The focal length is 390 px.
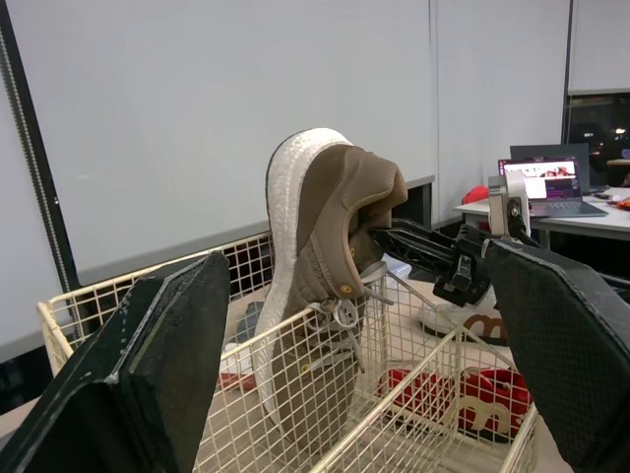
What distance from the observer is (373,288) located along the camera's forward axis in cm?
32.2

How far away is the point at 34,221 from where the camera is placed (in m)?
0.64

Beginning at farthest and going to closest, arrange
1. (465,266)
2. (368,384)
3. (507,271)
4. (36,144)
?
1. (36,144)
2. (368,384)
3. (465,266)
4. (507,271)

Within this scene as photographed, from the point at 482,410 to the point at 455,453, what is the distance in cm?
5.0

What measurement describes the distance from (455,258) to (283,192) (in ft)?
0.45

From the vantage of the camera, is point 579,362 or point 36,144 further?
point 36,144

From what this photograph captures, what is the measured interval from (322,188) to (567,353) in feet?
0.72

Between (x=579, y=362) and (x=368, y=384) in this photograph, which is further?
(x=368, y=384)

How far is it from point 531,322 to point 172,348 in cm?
7.0

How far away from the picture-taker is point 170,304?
6.8cm

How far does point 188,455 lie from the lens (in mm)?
70

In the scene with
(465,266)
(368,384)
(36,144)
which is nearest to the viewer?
(465,266)

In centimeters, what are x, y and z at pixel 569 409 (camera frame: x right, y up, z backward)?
(4.5, -3.2, -6.8)

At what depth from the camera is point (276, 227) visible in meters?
0.29

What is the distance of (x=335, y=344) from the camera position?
305 millimetres

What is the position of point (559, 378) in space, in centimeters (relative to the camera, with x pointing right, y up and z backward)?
(4.5, -2.7, -7.0)

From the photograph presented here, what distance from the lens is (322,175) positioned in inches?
10.88

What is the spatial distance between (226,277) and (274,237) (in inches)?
7.83

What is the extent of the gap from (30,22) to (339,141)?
0.64m

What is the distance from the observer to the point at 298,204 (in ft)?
0.92

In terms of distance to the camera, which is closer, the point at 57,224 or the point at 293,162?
the point at 293,162

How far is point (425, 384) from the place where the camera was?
37.8cm

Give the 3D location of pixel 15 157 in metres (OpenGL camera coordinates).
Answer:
(-0.486, 0.121, -0.610)
